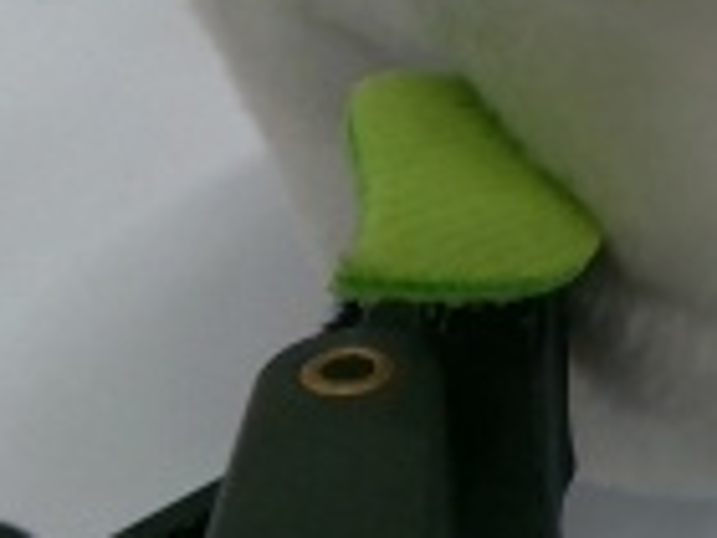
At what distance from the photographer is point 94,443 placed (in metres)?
0.169

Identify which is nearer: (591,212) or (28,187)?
(591,212)

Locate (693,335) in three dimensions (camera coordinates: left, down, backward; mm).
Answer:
(-26, 5, -84)

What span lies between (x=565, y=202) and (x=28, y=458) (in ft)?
0.349

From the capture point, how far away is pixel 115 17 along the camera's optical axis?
0.212 metres

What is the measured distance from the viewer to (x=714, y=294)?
8.2cm

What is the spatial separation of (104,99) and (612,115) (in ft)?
0.454

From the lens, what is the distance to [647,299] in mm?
85

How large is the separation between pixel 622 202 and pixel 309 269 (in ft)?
0.354

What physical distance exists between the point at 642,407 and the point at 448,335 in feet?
0.066

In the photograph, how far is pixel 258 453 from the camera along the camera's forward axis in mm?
67

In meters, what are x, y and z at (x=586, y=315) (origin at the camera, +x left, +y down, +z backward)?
(-0.018, 0.004, -0.088)

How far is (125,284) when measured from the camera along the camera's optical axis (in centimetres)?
18.3

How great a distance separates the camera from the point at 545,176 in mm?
85

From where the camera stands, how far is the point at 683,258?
8.1 cm

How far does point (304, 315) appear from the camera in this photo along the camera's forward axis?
0.181 m

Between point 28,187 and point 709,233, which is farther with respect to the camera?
point 28,187

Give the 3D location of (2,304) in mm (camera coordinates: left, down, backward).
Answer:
(50, 4, -180)

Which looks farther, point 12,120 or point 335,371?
point 12,120
